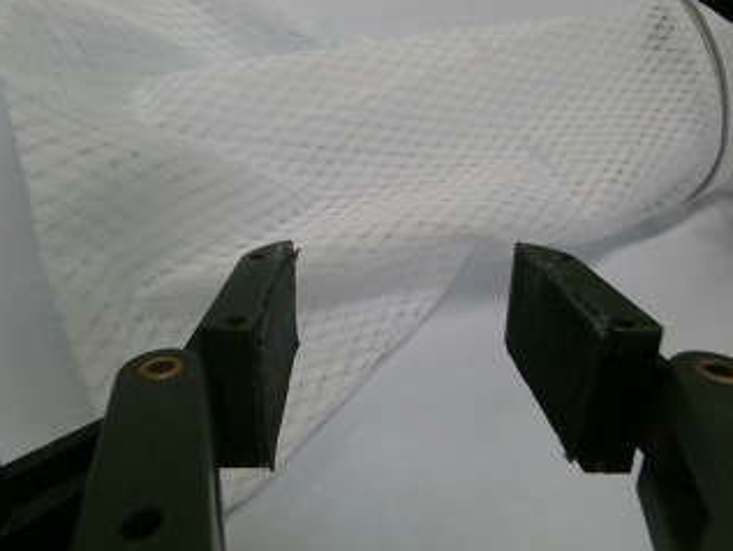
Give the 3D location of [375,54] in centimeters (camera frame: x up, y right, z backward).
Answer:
(11.3, 0.5, -25.7)

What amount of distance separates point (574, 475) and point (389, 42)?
8.72 inches

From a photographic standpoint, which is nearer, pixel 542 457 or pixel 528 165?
pixel 542 457

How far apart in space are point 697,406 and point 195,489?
0.203 feet

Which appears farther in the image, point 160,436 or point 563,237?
point 563,237

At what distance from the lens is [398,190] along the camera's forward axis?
23.4 centimetres

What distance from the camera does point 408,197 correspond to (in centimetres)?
22.8

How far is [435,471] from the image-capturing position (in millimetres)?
177

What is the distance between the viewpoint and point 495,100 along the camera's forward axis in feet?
0.89

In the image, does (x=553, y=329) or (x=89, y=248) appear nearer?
(x=553, y=329)

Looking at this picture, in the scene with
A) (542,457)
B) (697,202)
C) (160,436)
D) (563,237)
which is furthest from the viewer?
(697,202)

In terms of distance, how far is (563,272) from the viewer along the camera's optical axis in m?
0.09

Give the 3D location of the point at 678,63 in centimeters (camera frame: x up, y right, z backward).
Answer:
(12.0, 17.7, -28.7)

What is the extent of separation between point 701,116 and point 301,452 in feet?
0.93

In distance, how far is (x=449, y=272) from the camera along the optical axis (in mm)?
222

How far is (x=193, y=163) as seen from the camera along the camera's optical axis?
19.5 cm

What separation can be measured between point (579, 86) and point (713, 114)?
0.08m

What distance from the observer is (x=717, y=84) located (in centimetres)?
28.6

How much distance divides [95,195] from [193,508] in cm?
15.5

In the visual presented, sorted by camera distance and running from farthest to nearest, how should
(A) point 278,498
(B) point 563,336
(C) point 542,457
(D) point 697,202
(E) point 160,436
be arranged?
1. (D) point 697,202
2. (C) point 542,457
3. (A) point 278,498
4. (B) point 563,336
5. (E) point 160,436

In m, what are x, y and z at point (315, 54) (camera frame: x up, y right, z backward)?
(0.109, -0.025, -0.246)

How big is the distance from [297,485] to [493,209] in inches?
5.65

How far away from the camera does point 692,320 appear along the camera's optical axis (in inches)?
10.97
